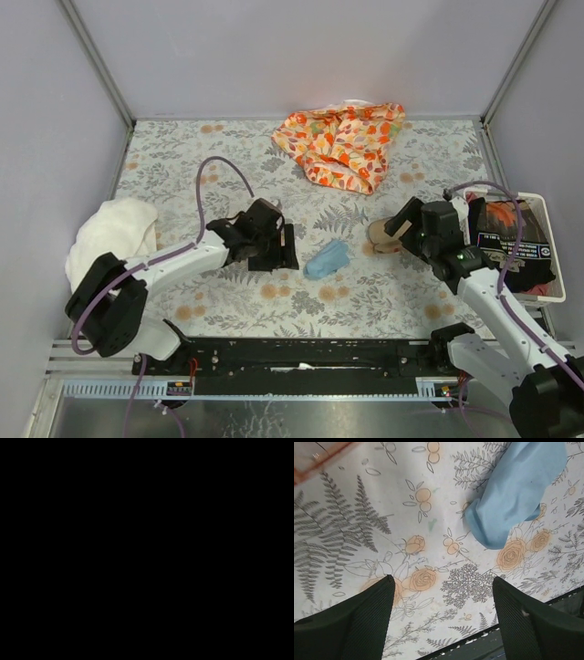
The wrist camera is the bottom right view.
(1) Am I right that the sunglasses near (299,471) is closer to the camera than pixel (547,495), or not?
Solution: yes
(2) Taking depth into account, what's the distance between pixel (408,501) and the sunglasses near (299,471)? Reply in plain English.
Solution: From pixel (408,501) to the sunglasses near (299,471) it is 73 mm.
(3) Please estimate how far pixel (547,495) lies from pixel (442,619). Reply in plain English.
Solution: The vector from pixel (547,495) to pixel (442,619) has a length of 180 mm.
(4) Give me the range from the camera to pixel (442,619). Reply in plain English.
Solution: Looking through the camera, pixel (442,619) is about 248 mm away.
